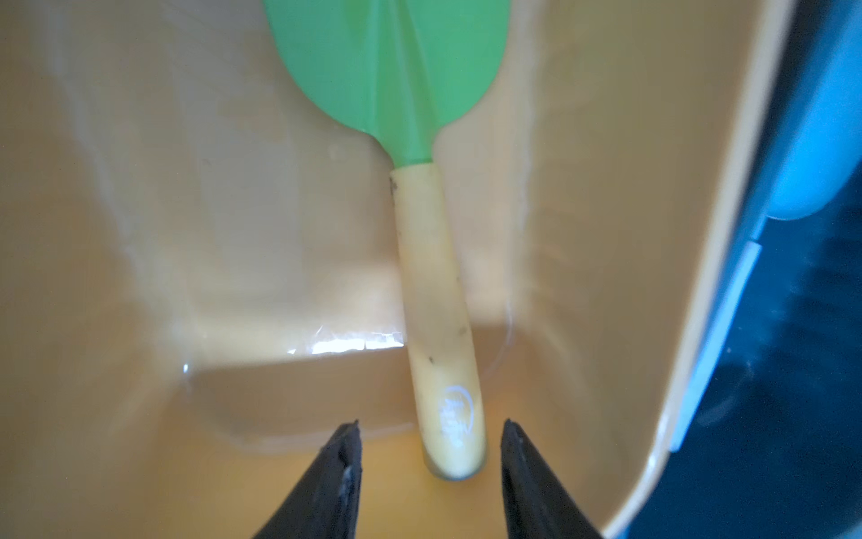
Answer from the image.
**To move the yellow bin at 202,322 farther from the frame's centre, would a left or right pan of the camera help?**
Right

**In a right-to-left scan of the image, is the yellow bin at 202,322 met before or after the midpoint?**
After

